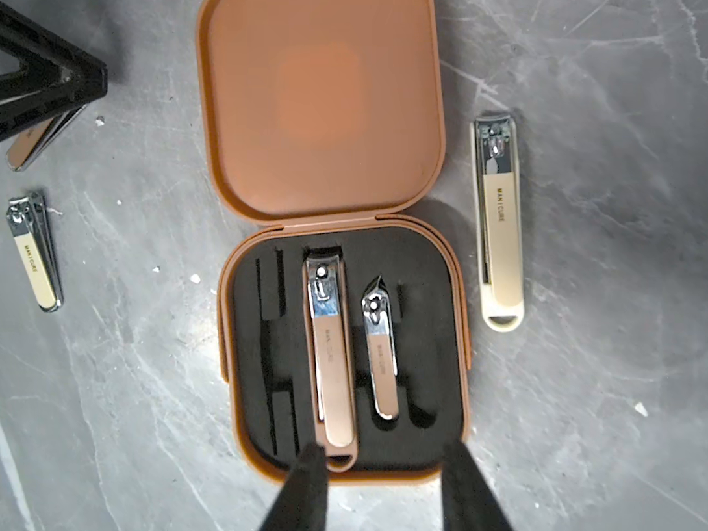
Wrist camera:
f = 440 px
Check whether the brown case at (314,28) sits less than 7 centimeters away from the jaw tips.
no

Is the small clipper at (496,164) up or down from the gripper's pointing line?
up

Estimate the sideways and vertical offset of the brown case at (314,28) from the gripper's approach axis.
left: 2.0 centimeters, up: 7.4 centimeters

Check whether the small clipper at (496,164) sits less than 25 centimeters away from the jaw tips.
yes

